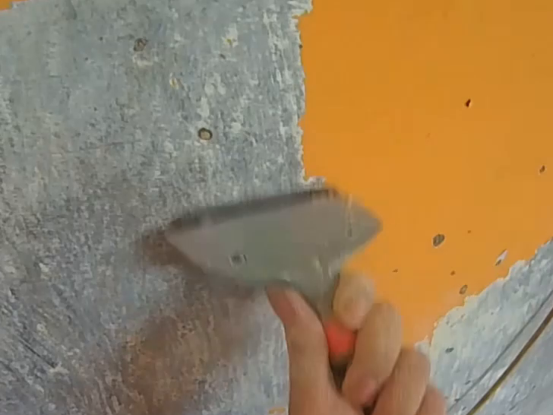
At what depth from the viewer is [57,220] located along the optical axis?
0.651ft

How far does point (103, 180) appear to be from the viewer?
0.200m

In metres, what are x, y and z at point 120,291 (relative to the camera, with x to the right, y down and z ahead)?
(-0.082, 0.041, 0.233)

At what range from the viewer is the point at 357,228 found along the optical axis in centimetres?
23.7

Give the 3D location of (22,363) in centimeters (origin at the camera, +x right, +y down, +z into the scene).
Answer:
(-14.6, 7.9, 22.5)

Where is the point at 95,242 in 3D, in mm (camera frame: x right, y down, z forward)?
(-87, 13, 213)

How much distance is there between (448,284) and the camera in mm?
340

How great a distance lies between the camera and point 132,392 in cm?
27.2

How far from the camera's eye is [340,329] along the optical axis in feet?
0.683

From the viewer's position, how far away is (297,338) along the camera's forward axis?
20.3 cm

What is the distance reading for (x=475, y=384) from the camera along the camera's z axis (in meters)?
0.468

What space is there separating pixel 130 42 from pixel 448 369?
1.317 ft

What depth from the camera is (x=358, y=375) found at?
0.638 feet
